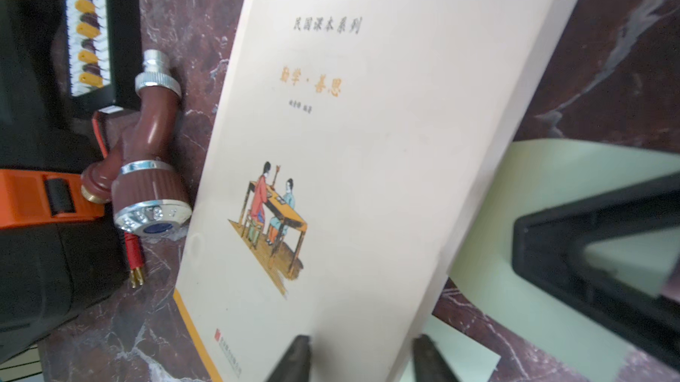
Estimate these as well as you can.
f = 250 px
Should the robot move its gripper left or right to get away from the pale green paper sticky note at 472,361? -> left
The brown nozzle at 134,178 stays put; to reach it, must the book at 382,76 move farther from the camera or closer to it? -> farther
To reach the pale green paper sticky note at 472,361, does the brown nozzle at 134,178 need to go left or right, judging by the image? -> right
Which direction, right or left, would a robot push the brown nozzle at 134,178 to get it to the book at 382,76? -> right
